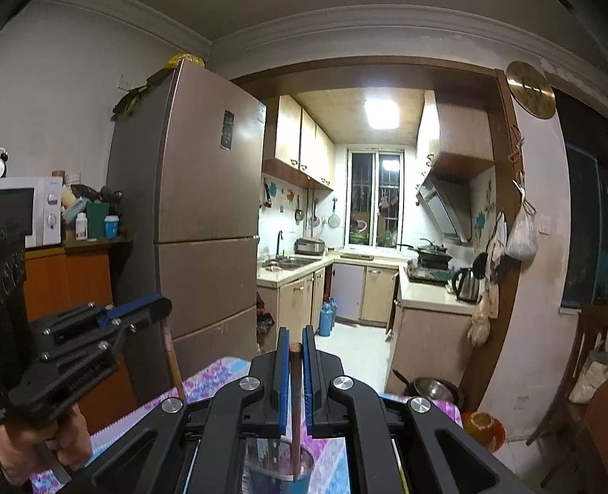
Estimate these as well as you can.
What's the z-distance of the tall brown fridge at pixel x=209, y=209 from the camera, in feet? Just the number.
=> 3.0
Pixel x=318, y=226 and pixel x=225, y=326: which one is nearer to the camera?
=> pixel x=225, y=326
camera to pixel x=388, y=275 distance pls
Use feet. Just the number.
=> 9.0
Pixel x=108, y=330: less than 0.28 feet from camera? Return a boolean.
=> false
